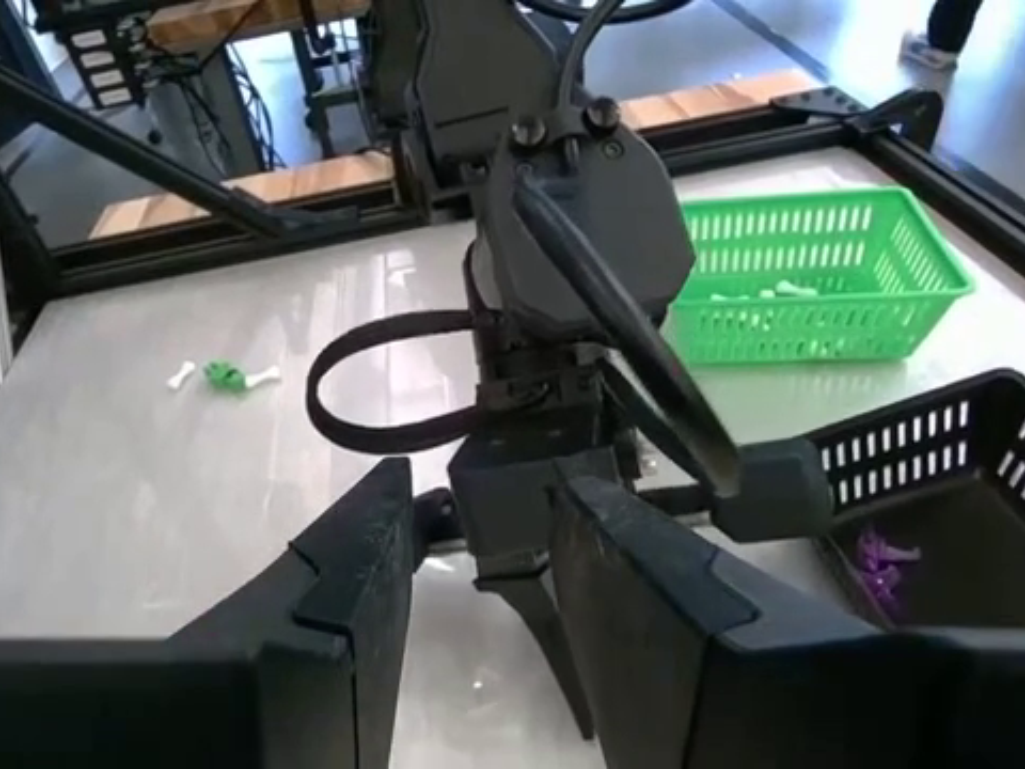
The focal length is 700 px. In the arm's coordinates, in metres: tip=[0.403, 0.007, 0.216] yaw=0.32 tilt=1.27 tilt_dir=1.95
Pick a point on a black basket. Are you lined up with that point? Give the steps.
Black basket: pixel (968, 468)
Spot straight below the gripper: below the image
Gap right in the image ≈ 0.210 m
Gap up in the image ≈ 0.153 m
Image right, in the arm's axes = (cos(yaw), sin(yaw)) = (cos(0.32), sin(0.32)) = (0.949, 0.315)
Image up, in the arm's axes = (-sin(yaw), cos(yaw)) = (-0.315, 0.949)
Move = gap right × image right + gap up × image up = 0.210 × (0.949, 0.315) + 0.153 × (-0.315, 0.949) = (0.151, 0.211) m
Target = tip + move = (0.403, 0.007) + (0.151, 0.211) = (0.554, 0.218) m
Distance to move = √(0.151² + 0.211²) = 0.259 m
Lined up (within 0.02 m)? 0.259 ≥ 0.02, so no
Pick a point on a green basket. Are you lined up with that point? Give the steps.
Green basket: pixel (848, 244)
Spot straight below the gripper: below the image
Gap right in the image ≈ 0.232 m
Gap up in the image ≈ 0.332 m
Image right, in the arm's axes = (cos(yaw), sin(yaw)) = (cos(0.32), sin(0.32)) = (0.949, 0.315)
Image up, in the arm's axes = (-sin(yaw), cos(yaw)) = (-0.315, 0.949)
Move = gap right × image right + gap up × image up = 0.232 × (0.949, 0.315) + 0.332 × (-0.315, 0.949) = (0.116, 0.388) m
Target = tip + move = (0.403, 0.007) + (0.116, 0.388) = (0.519, 0.395) m
Distance to move = √(0.116² + 0.388²) = 0.405 m
Lined up (within 0.02 m)? 0.405 ≥ 0.02, so no
